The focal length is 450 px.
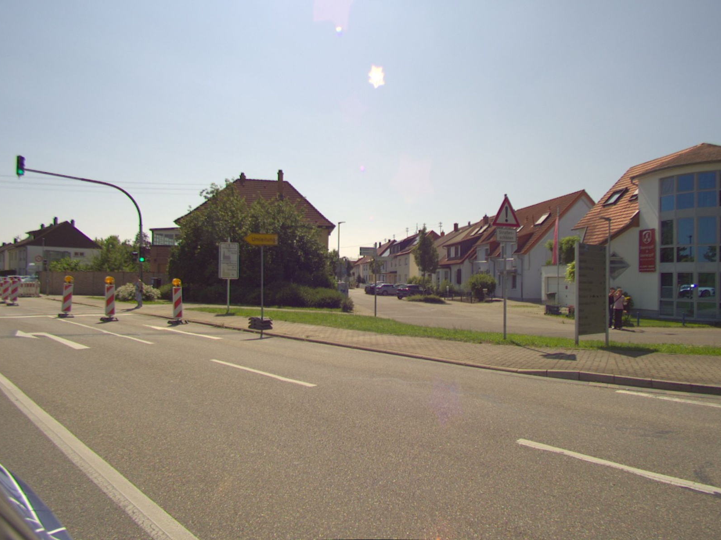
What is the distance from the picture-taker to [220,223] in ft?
111

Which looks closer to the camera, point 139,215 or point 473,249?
point 139,215

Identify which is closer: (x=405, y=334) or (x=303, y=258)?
(x=405, y=334)

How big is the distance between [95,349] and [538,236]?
3670 cm

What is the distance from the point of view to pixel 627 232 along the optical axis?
26.2 meters

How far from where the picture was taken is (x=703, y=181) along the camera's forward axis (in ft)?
74.9

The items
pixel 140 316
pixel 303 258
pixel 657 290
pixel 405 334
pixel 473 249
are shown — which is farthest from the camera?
pixel 473 249

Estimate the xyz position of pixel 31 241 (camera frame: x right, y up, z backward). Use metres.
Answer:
(-53.83, 4.56, -75.72)

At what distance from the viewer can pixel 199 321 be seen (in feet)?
56.7

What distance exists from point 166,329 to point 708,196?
2613 centimetres

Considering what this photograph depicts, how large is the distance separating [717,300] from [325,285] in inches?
891

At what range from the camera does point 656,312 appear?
80.7ft

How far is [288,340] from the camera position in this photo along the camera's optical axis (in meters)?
12.3

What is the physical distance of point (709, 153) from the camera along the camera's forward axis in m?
24.1

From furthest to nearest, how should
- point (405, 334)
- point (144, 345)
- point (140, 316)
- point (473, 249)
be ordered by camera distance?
point (473, 249), point (140, 316), point (405, 334), point (144, 345)

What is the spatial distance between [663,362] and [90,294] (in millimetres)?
42769

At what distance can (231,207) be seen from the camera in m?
34.0

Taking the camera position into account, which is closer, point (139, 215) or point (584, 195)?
point (139, 215)

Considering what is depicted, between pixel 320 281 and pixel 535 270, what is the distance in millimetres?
19864

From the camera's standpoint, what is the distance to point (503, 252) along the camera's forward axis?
143 feet

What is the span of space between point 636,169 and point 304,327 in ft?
94.6

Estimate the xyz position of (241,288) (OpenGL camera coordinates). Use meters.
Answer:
(-7.84, -1.22, -30.06)

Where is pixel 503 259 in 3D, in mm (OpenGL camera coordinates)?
(13957, 985, -43381)
